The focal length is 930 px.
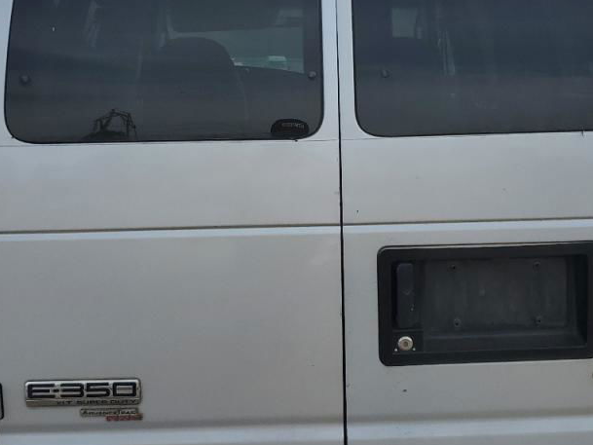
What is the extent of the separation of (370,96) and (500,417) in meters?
0.92

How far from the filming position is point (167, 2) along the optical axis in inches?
96.9

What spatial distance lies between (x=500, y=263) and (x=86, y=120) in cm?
114

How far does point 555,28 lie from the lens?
2437mm

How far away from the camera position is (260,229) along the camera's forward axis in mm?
2376

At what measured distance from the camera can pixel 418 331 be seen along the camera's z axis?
2.44 meters

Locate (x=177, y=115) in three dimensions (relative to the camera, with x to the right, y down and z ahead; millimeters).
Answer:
(-305, -277, 2405)

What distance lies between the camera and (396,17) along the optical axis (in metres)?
2.42

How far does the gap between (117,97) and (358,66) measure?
629 millimetres

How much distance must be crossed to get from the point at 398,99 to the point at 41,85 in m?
0.92

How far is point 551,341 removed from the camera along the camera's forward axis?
2.45 meters

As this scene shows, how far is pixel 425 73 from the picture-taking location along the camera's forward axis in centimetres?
241

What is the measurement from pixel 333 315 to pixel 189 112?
643 mm

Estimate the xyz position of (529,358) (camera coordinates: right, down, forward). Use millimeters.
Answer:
(618, 361, 2443)

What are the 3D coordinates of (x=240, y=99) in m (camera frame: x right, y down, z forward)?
(-0.14, -0.32, 2.42)

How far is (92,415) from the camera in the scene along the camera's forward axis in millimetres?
2471

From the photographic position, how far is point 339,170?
2359 millimetres

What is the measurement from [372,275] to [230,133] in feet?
1.70
